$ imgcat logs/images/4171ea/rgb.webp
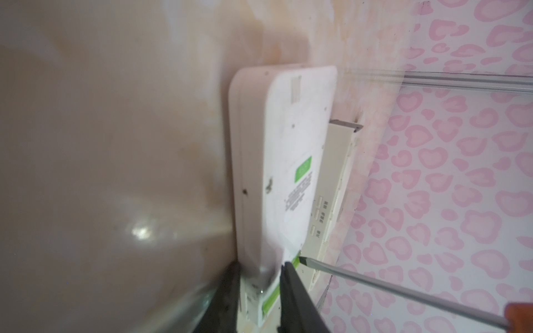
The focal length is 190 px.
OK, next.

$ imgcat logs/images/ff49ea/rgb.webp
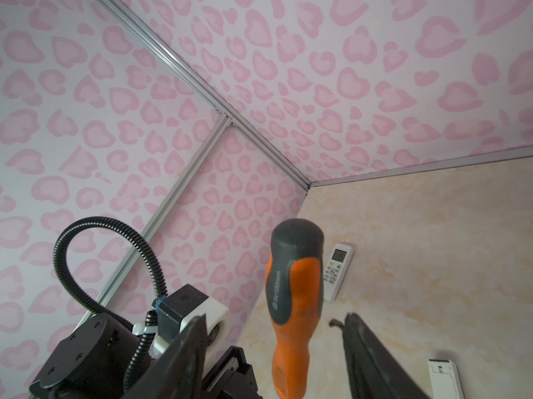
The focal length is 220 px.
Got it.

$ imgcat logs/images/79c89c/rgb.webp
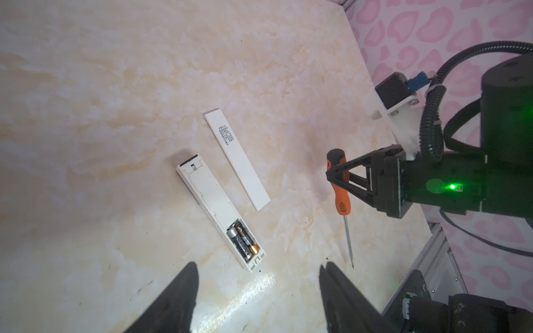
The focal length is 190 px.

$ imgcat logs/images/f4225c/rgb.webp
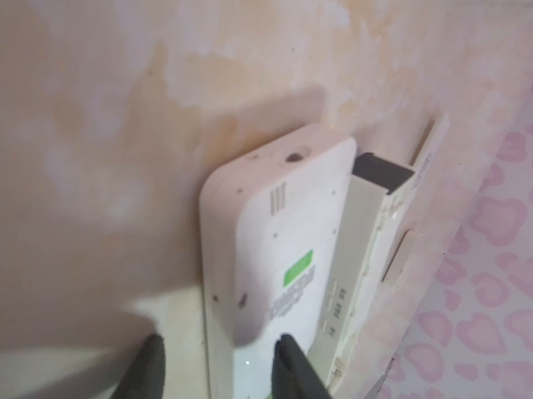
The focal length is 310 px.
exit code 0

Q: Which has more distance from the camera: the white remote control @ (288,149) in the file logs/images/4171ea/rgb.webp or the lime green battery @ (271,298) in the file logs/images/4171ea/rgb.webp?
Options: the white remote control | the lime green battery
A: the lime green battery
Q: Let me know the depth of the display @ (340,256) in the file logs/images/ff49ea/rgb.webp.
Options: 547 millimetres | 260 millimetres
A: 547 millimetres
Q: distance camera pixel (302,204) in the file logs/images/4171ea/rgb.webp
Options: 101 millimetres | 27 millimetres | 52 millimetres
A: 101 millimetres
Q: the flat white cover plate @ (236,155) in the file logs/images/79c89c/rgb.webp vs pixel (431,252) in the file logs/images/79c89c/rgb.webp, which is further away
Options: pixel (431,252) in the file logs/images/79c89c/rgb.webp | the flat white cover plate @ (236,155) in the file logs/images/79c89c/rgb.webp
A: pixel (431,252) in the file logs/images/79c89c/rgb.webp
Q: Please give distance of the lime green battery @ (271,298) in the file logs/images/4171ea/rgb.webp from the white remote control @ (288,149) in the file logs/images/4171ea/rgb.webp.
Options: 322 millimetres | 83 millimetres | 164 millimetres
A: 83 millimetres
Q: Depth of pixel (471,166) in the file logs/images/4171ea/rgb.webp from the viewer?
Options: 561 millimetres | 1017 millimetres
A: 561 millimetres
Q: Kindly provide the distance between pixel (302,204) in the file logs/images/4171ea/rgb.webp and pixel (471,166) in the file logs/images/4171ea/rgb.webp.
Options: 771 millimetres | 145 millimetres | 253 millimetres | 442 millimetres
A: 771 millimetres
